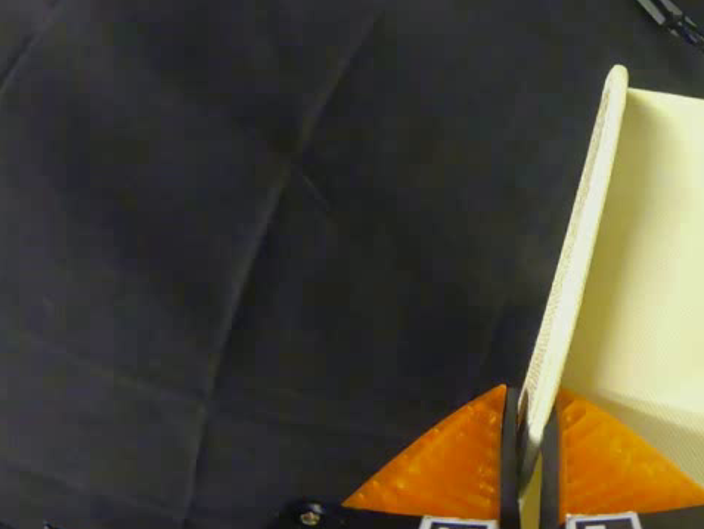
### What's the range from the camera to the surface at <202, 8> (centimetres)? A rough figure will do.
46 centimetres

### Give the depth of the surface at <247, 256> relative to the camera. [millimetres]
536 millimetres

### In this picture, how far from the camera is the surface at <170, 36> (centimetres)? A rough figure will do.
46 centimetres

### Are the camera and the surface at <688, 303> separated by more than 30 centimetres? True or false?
false

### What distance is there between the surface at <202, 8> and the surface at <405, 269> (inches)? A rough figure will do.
17 inches

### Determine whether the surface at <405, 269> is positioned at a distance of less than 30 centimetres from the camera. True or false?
false

